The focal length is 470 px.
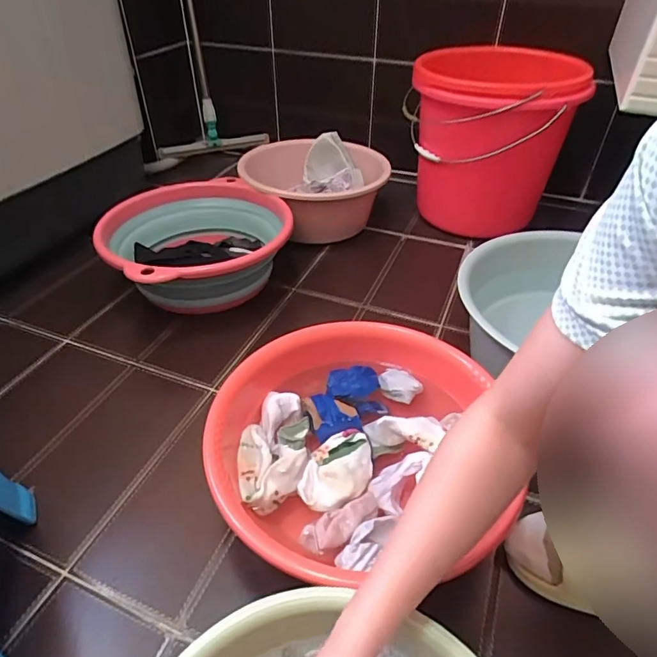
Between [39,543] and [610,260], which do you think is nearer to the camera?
[610,260]

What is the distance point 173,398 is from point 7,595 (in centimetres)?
35.2

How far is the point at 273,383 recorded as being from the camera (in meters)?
0.66

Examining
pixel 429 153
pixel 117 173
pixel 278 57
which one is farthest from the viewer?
pixel 278 57

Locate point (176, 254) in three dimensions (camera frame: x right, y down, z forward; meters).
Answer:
(-0.316, -0.155, 0.979)

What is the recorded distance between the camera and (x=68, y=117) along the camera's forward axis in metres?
0.91

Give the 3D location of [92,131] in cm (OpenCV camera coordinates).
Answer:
(-49.0, -40.9, 97.4)

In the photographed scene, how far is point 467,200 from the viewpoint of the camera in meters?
1.00

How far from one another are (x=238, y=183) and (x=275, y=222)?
11.5cm

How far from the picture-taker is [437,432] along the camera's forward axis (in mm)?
591

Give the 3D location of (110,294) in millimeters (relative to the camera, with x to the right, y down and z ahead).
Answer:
(-492, -76, 1063)

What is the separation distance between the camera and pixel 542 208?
3.999 ft

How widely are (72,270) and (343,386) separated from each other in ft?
2.21

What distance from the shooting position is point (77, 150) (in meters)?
1.01

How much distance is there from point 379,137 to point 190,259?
65.5 cm

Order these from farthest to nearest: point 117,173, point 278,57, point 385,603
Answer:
point 278,57
point 117,173
point 385,603

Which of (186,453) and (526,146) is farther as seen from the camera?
(526,146)

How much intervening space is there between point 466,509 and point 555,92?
827 mm

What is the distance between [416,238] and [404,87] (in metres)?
0.47

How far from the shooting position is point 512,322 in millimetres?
850

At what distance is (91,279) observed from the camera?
3.325 feet

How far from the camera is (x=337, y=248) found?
1066 millimetres
